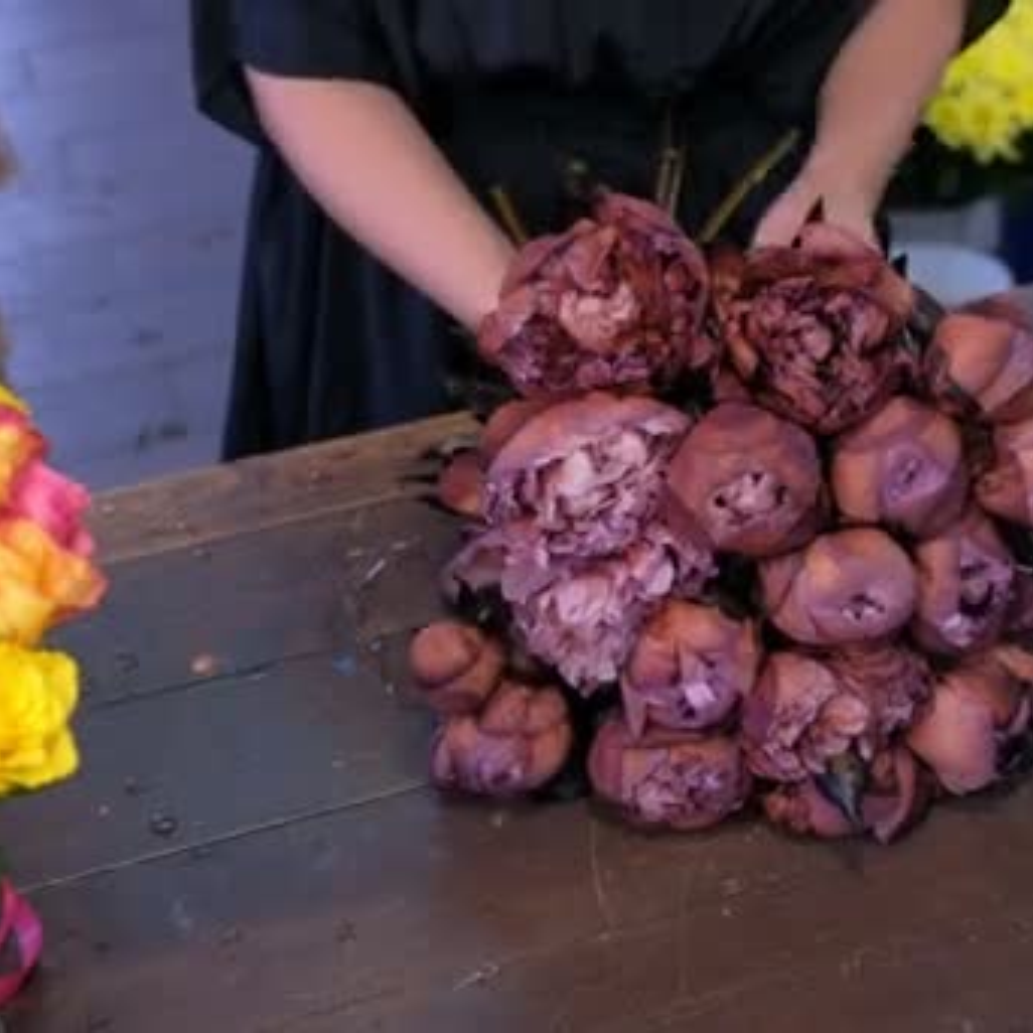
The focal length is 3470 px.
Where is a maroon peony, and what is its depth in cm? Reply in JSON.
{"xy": [602, 306], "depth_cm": 150.1}
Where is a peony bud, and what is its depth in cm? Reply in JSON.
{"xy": [841, 590], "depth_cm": 149.5}
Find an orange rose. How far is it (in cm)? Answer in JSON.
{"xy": [19, 581], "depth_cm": 124.7}
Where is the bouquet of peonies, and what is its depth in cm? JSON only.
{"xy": [774, 536], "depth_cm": 149.8}
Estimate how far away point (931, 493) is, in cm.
149.8
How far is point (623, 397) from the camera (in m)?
1.52
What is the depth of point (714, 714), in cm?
152.2
